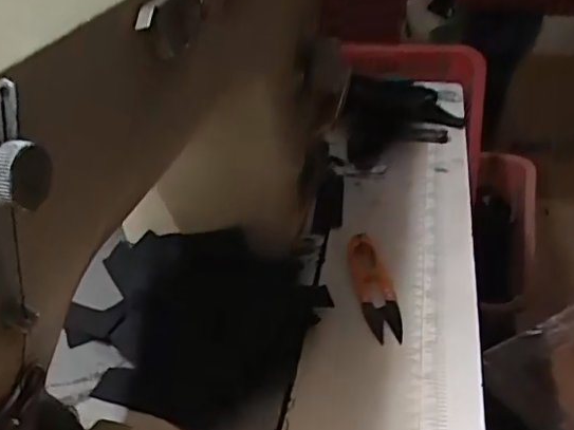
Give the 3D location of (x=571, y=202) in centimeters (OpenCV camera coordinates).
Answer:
(83.1, -3.7, 178.9)

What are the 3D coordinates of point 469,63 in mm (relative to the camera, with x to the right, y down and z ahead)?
(299, -247, 1001)

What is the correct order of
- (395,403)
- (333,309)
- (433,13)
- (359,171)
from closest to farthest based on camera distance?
1. (395,403)
2. (333,309)
3. (359,171)
4. (433,13)

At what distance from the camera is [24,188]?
122 millimetres

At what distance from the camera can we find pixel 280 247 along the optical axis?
45.9 cm

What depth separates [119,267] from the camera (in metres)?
0.424

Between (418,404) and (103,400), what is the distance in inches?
7.22

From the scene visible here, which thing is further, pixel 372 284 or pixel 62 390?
pixel 372 284

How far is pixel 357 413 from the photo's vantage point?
13.56 inches

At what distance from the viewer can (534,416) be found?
63.6 cm

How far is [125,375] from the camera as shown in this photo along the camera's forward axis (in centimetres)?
36.1

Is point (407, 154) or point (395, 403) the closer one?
point (395, 403)

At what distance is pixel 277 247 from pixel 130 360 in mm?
143

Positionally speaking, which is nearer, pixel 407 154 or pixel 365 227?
pixel 365 227

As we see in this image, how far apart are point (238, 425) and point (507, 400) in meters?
0.403

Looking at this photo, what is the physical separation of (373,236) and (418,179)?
0.343 feet

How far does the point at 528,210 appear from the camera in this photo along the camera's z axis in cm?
95.8

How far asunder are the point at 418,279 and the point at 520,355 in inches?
13.16

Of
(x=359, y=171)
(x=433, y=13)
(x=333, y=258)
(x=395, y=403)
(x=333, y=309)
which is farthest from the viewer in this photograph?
(x=433, y=13)

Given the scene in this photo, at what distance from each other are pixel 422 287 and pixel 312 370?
10.8 centimetres

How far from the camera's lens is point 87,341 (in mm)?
384

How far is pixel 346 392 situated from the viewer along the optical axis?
35.5cm

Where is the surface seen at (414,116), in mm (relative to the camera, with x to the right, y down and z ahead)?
(128, -98, 610)
